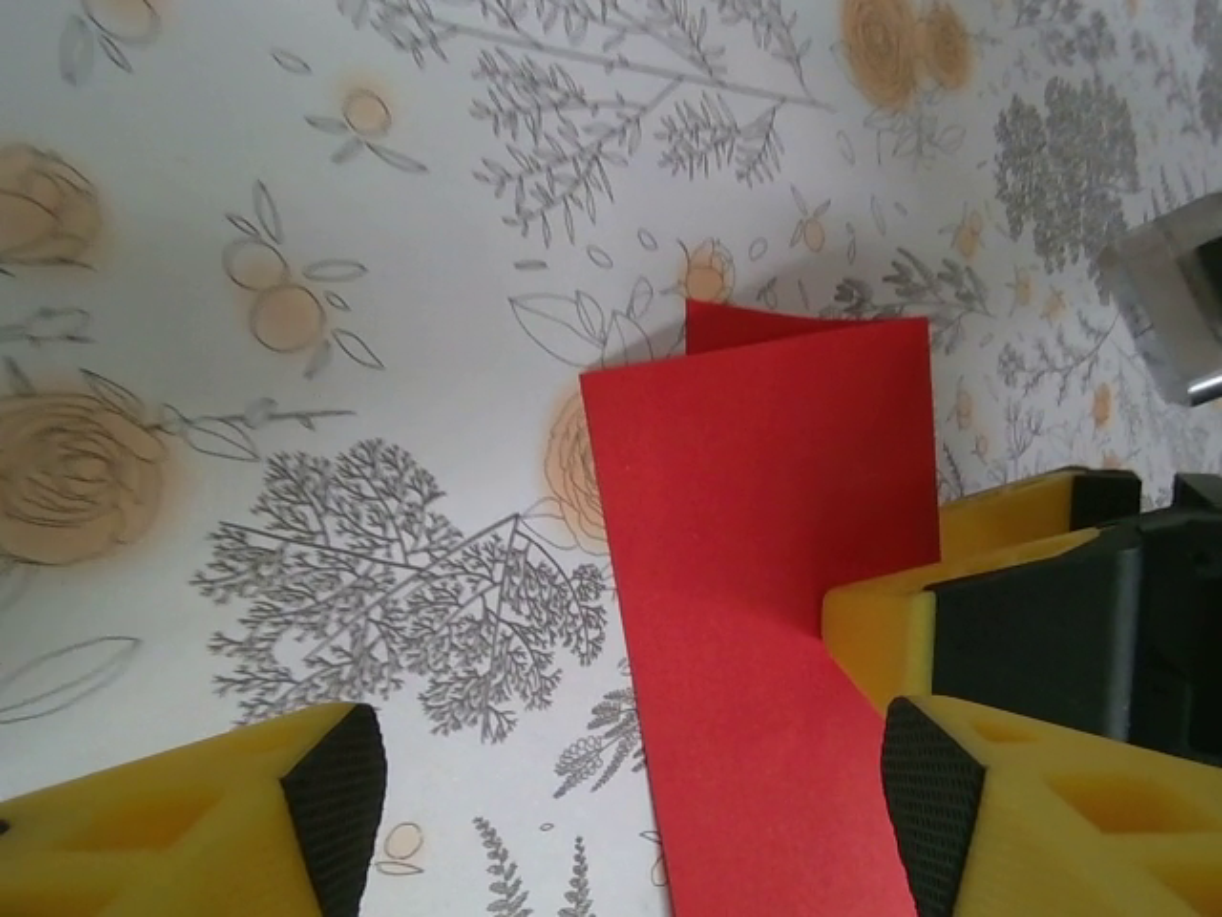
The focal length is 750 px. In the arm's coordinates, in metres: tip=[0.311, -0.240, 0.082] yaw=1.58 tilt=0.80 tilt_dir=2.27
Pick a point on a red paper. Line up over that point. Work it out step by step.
Red paper: at (766, 469)
Spot straight below the gripper: (417, 644)
Offset right in the picture: about 0.086 m
Offset up in the picture: about 0.034 m
Picture right, in the arm's axes = (cos(yaw), sin(yaw)) = (cos(1.58), sin(1.58)) = (-0.009, 1.000)
Picture up, in the arm's axes = (-sin(yaw), cos(yaw)) = (-1.000, -0.009)
Move = offset right * picture right + offset up * picture up = 0.086 * (-0.009, 1.000) + 0.034 * (-1.000, -0.009) = (-0.035, 0.086) m
Goal = tip + move = (0.311, -0.240) + (-0.035, 0.086) = (0.276, -0.154) m
Distance to move = sqrt((-0.035)^2 + 0.086^2) = 0.093 m
Lined up before the move (within 0.02 m)? 0.093 >= 0.02, so no
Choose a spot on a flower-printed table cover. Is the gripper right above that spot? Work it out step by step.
Flower-printed table cover: at (325, 243)
Spot straight below the gripper: (417, 644)
Offset right in the picture: about -0.018 m
Offset up in the picture: about 0.075 m
Picture right, in the arm's axes = (cos(yaw), sin(yaw)) = (cos(1.58), sin(1.58)) = (-0.009, 1.000)
Picture up, in the arm's axes = (-sin(yaw), cos(yaw)) = (-1.000, -0.009)
Move = offset right * picture right + offset up * picture up = -0.018 * (-0.009, 1.000) + 0.075 * (-1.000, -0.009) = (-0.075, -0.019) m
Goal = tip + move = (0.311, -0.240) + (-0.075, -0.019) = (0.236, -0.259) m
Distance to move = sqrt((-0.075)^2 + (-0.019)^2) = 0.077 m
Lined up (within 0.02 m)? 0.077 >= 0.02, so no
